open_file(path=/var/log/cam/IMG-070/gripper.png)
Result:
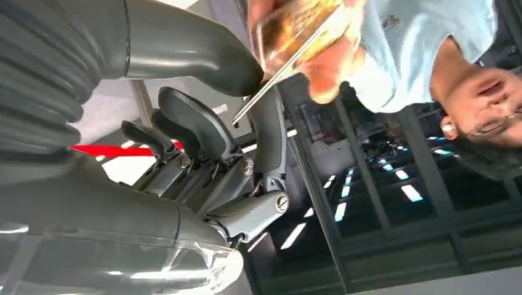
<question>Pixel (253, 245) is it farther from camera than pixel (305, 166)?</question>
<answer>Yes.</answer>
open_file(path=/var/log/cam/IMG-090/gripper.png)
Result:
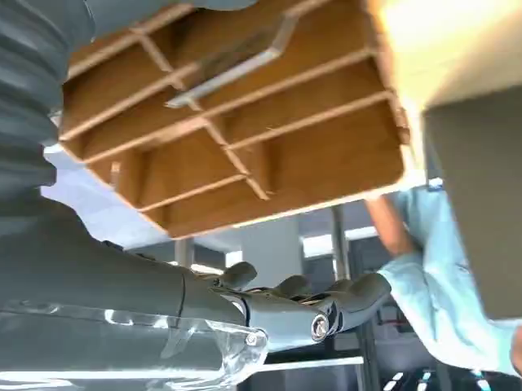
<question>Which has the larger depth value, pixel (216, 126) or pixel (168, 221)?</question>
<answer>pixel (168, 221)</answer>
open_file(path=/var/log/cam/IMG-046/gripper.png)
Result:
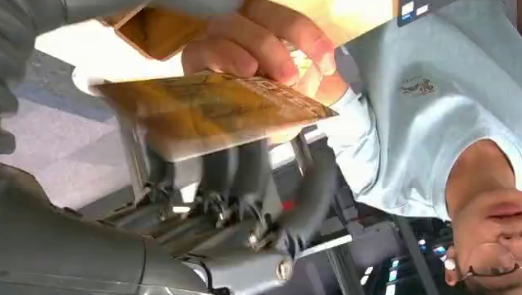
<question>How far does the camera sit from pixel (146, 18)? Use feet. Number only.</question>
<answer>0.8</answer>
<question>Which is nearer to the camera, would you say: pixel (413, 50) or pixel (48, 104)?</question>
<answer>pixel (413, 50)</answer>
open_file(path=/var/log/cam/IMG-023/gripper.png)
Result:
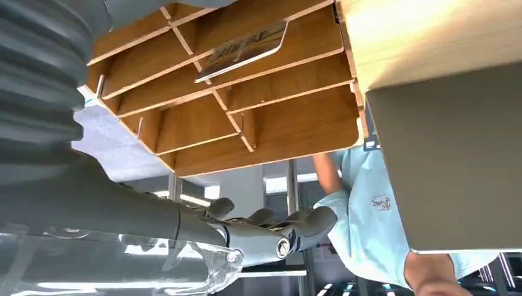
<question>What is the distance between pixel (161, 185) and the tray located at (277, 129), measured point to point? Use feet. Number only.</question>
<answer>10.5</answer>
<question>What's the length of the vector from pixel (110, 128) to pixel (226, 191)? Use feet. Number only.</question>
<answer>4.7</answer>
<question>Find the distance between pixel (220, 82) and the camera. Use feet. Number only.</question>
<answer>0.7</answer>
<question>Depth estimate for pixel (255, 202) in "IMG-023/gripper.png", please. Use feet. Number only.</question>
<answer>3.8</answer>
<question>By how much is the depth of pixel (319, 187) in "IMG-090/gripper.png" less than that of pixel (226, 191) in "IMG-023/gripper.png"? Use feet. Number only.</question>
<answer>3.1</answer>
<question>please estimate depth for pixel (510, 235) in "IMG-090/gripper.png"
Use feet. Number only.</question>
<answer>0.7</answer>
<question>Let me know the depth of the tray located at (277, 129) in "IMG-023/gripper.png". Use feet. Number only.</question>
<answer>0.9</answer>
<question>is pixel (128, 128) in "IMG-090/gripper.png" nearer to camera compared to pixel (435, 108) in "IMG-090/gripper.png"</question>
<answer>Yes.</answer>
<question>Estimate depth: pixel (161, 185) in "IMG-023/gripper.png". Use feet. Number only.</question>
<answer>10.5</answer>
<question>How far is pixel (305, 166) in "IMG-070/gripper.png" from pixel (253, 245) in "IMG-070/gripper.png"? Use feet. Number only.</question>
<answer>5.3</answer>
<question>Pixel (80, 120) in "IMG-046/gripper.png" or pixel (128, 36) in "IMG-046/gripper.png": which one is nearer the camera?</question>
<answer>pixel (128, 36) in "IMG-046/gripper.png"</answer>
